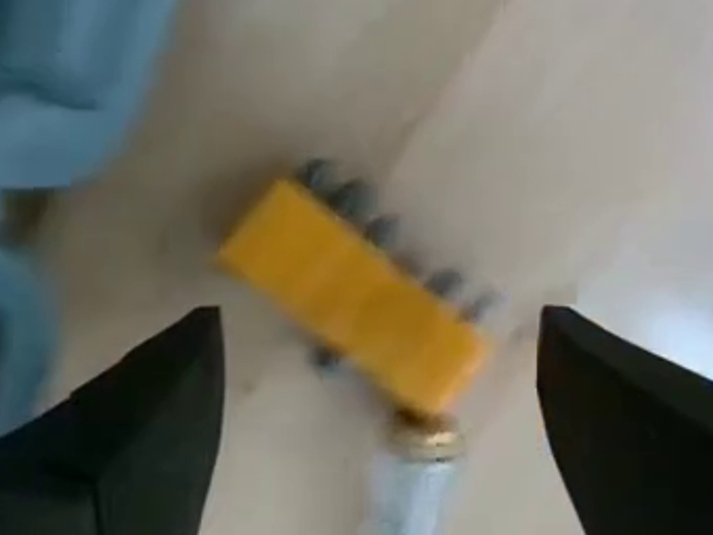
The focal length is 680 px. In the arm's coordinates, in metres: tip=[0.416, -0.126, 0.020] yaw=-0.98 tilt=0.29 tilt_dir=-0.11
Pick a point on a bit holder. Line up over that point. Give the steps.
Bit holder: pixel (355, 296)
Going straight down, the gripper lands at: (380, 320)
Error right in the picture ≈ -0.004 m
Error up in the picture ≈ 0.004 m
Picture right, in the arm's axes = (cos(yaw), sin(yaw)) = (cos(-0.98), sin(-0.98)) = (0.557, -0.830)
Picture up, in the arm's axes = (-sin(yaw), cos(yaw)) = (0.830, 0.557)
Move = error right × picture right + error up × picture up = -0.004 × (0.557, -0.830) + 0.004 × (0.830, 0.557) = (0.001, 0.006) m
Goal = tip + move = (0.416, -0.126) + (0.001, 0.006) = (0.417, -0.120) m
Length of the move = √(0.001² + 0.006²) = 0.006 m
Lined up before the move (within 0.02 m)? 0.006 < 0.02, so yes
